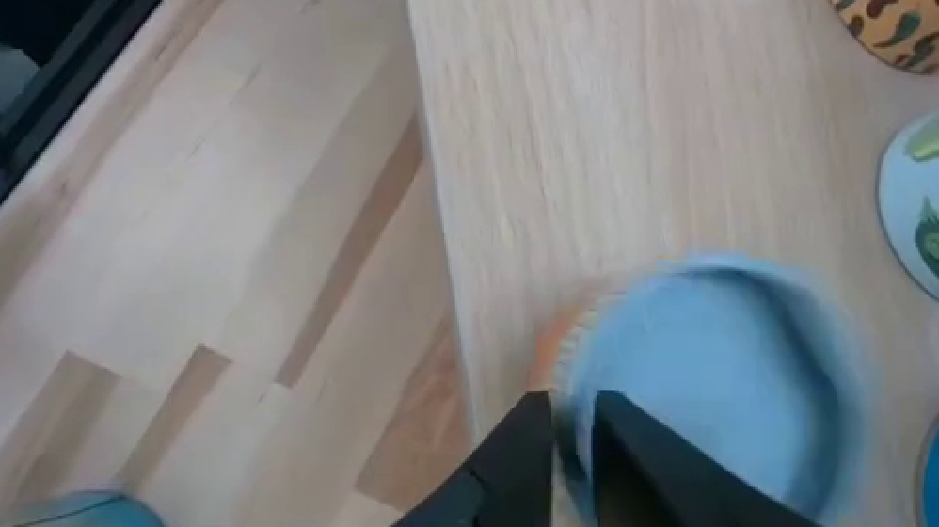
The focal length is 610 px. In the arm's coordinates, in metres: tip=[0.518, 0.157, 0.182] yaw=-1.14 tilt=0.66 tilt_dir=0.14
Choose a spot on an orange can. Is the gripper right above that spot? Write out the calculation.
Orange can: pixel (561, 358)
Going straight down, the gripper lands at: (455, 456)
Gap right in the picture ≈ -0.002 m
Gap up in the picture ≈ 0.012 m
Picture right, in the arm's axes = (cos(yaw), sin(yaw)) = (cos(-1.14), sin(-1.14)) = (0.418, -0.909)
Picture up, in the arm's axes = (-sin(yaw), cos(yaw)) = (0.909, 0.418)
Move = gap right · picture right + gap up · picture up = -0.002 · (0.418, -0.909) + 0.012 · (0.909, 0.418) = (0.010, 0.007) m
Target = tip + move = (0.518, 0.157) + (0.010, 0.007) = (0.528, 0.164) m
Distance to move = √(0.010² + 0.007²) = 0.012 m
Lined up (within 0.02 m)? 0.012 < 0.02, so yes
